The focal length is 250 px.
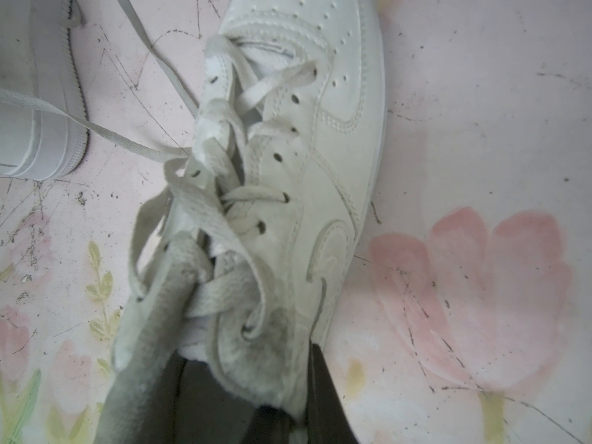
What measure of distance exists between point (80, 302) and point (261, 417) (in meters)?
0.26

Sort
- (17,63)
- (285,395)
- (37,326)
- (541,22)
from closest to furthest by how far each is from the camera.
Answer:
(285,395) → (541,22) → (17,63) → (37,326)

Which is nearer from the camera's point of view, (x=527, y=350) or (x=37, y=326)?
(x=527, y=350)

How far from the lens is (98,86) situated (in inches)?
9.01

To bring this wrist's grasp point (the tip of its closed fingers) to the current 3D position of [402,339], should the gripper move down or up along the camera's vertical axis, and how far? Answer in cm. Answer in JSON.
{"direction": "down", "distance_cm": 2.0}

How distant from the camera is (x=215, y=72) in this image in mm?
103

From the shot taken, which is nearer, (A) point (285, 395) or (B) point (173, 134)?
(A) point (285, 395)

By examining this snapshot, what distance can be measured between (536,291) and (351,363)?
112 mm

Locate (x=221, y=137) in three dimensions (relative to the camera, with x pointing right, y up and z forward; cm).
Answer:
(-2.6, 2.7, 8.4)

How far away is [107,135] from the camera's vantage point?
0.22 m

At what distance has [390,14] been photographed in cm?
15.8

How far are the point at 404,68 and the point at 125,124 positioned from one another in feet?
0.76

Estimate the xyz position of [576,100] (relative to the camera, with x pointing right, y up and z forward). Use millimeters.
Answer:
(150, 61, 133)

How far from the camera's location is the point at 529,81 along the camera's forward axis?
13.8 centimetres

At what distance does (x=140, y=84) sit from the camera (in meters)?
0.21

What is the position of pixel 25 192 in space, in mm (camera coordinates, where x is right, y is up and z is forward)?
(-285, 28, 258)

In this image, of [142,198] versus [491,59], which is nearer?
[491,59]

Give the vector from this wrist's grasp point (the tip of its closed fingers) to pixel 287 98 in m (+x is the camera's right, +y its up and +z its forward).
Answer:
(-0.003, 0.094, 0.001)

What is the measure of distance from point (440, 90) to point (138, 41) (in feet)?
0.81

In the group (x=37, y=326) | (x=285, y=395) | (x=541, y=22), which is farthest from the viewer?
(x=37, y=326)

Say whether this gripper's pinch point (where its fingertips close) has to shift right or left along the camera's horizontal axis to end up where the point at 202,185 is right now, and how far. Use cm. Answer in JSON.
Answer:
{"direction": "left", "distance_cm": 2.8}

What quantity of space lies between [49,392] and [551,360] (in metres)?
0.41

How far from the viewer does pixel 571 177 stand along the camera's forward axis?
0.438ft

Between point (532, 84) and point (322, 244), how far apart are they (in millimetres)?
153

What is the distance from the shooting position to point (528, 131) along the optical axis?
13.9cm

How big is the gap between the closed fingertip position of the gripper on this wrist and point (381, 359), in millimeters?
91

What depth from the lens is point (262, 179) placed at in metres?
0.08
